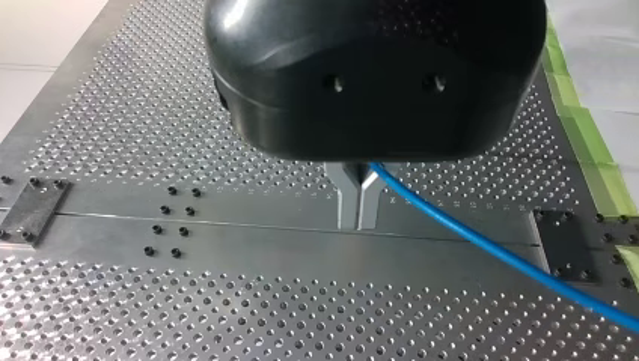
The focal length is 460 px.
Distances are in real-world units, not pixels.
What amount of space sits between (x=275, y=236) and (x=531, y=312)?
28.9 centimetres

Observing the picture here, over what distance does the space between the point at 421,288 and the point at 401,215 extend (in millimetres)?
99

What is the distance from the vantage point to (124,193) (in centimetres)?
57.3

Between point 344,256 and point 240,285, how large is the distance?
4.69 inches

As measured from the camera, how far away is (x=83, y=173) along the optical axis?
1.945 feet

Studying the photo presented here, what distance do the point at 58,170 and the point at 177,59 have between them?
0.28m

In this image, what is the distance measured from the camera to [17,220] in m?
0.54

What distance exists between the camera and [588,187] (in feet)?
1.96

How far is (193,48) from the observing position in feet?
2.58

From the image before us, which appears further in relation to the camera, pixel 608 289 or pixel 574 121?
pixel 574 121

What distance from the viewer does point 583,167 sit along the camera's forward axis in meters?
0.62

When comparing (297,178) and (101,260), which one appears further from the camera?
(297,178)

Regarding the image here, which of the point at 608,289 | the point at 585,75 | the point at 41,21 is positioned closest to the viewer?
the point at 608,289

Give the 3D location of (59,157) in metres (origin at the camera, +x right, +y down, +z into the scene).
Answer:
(-0.352, -0.050, 0.611)

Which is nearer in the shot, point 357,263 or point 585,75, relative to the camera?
point 357,263

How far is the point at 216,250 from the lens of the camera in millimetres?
520

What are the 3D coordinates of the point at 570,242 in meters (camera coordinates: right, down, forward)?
(0.285, 0.056, 0.534)

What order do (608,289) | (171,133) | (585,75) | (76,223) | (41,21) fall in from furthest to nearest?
(41,21)
(585,75)
(171,133)
(76,223)
(608,289)

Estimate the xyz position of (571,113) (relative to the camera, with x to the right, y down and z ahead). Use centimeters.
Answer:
(37.3, -12.3, 69.4)

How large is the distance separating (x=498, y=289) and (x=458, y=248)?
61mm

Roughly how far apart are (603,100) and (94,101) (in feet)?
2.56

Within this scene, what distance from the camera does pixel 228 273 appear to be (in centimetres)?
50.2

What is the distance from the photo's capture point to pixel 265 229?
0.54 m
